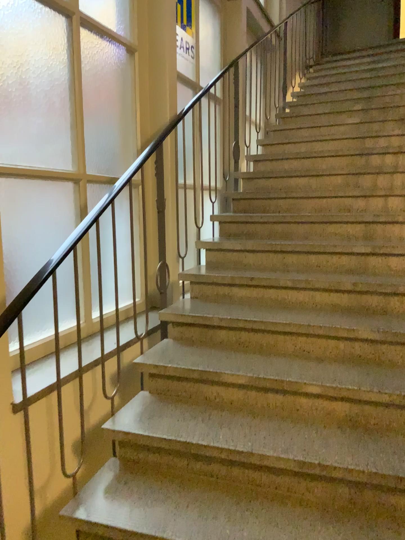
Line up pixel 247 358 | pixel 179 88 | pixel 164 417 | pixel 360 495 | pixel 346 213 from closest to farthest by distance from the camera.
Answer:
1. pixel 360 495
2. pixel 164 417
3. pixel 247 358
4. pixel 346 213
5. pixel 179 88

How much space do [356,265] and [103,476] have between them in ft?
5.68

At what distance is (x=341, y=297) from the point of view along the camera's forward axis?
2389 millimetres

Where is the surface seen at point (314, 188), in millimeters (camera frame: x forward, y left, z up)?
(3451, -869, 589)

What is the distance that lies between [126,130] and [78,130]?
2.30ft

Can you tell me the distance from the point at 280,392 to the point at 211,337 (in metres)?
0.54

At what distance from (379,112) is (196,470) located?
3.86m

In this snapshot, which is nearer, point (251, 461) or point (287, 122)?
point (251, 461)

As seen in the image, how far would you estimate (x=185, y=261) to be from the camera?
3127 mm

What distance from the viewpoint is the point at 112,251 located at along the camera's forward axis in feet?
6.70

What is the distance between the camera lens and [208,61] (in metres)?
4.40

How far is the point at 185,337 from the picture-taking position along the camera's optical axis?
238 centimetres

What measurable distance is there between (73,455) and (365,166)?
9.72ft

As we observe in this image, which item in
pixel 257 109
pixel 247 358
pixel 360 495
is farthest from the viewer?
pixel 257 109

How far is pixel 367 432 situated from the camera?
1.74m

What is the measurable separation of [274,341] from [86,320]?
0.94 meters

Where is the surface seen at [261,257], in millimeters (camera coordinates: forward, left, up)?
(2803, -375, 42)

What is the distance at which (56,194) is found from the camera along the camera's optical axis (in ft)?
7.43

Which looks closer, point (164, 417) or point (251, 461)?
point (251, 461)

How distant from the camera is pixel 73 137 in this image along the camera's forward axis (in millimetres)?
2375

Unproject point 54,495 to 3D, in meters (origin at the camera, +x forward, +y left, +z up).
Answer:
(1.97, 0.64, -1.02)

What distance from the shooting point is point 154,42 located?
3.00 meters
